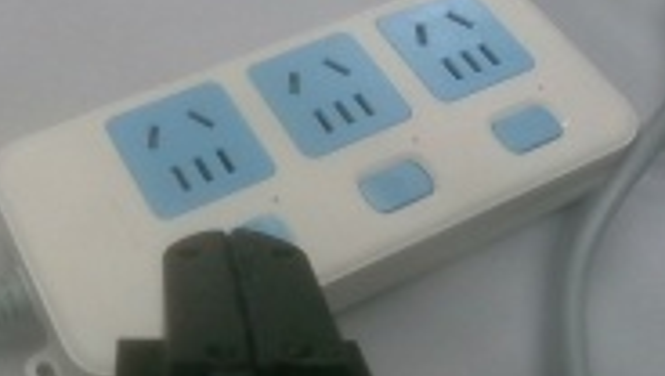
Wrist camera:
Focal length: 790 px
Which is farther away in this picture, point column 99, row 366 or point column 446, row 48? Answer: point column 446, row 48
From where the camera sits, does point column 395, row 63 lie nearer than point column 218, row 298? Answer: No
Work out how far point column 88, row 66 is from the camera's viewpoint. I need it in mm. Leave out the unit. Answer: 244
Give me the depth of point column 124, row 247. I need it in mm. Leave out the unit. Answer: 181
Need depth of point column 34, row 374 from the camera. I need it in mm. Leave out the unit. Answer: 182
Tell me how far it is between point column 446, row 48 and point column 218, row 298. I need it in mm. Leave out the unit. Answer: 153
